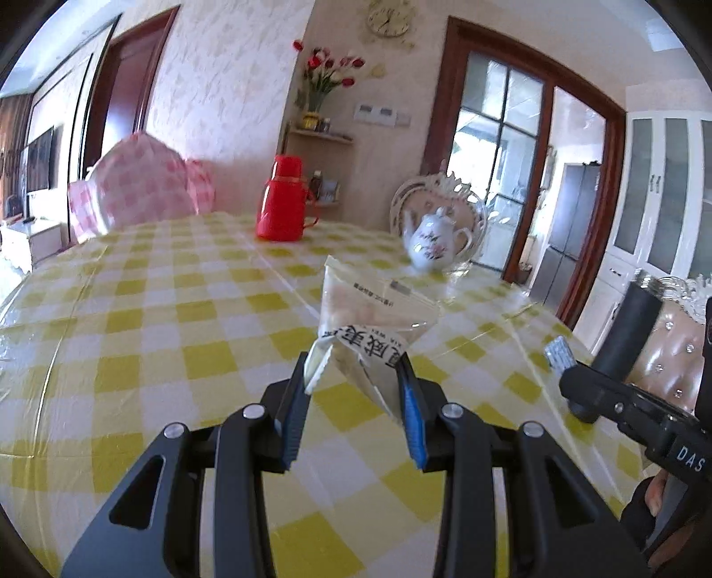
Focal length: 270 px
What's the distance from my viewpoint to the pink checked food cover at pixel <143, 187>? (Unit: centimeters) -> Depth: 86.2 cm.
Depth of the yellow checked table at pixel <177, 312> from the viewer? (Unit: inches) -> Around 12.9 in.
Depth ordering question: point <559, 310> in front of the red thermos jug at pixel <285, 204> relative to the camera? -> No.
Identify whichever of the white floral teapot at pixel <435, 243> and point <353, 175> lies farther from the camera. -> Point <353, 175> lies farther out.
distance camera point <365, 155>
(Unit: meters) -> Approximately 1.432 m.
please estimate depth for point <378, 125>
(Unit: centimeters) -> Depth: 135.8 cm.
